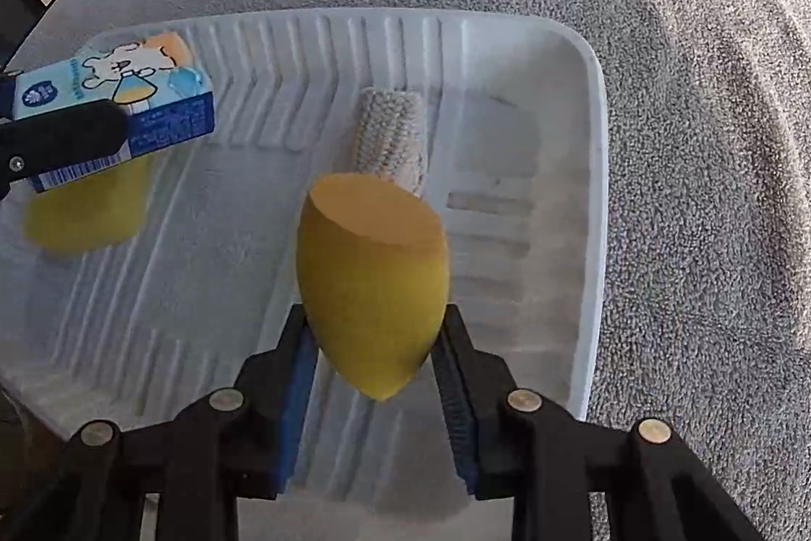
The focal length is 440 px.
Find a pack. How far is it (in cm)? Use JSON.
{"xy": [121, 95], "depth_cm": 12.9}
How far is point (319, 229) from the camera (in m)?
0.102
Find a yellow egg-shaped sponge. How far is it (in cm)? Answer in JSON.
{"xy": [371, 282], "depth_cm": 9.5}
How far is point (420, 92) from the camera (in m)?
0.180
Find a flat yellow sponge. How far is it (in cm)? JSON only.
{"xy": [89, 210], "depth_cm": 16.8}
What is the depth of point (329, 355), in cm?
10.4
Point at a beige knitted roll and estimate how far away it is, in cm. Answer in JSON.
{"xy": [392, 137], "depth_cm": 16.1}
